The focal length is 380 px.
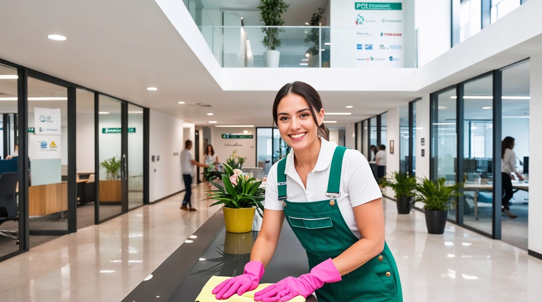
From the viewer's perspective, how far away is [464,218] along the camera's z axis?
7125 millimetres

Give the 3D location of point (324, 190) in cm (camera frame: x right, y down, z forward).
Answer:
(19, 14, 135)

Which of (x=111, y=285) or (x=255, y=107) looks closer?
(x=111, y=285)

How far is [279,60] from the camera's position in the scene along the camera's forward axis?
829cm

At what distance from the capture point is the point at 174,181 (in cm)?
1284

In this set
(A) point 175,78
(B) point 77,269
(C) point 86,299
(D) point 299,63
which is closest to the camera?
(C) point 86,299

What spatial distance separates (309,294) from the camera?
47.8 inches

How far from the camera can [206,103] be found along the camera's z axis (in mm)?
9853

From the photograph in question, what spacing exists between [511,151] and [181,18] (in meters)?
7.12

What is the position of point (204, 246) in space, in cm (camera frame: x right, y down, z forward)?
(-33, 48, 190)

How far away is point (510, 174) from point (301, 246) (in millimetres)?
7767

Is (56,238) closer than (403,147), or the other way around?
(56,238)

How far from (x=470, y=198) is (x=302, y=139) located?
6.74 metres

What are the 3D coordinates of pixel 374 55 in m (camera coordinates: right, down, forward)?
(2.29, -2.11, 8.51)

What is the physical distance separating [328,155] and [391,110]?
35.7 ft

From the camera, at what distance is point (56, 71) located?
563 centimetres

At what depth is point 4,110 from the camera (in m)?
5.02

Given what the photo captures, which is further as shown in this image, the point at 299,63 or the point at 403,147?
the point at 403,147

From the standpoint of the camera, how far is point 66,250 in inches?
213

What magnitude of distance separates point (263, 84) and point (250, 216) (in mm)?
6032

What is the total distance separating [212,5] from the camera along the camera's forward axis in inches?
470

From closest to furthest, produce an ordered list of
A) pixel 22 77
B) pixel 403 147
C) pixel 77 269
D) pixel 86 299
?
pixel 86 299
pixel 77 269
pixel 22 77
pixel 403 147

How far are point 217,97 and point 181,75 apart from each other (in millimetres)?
2586
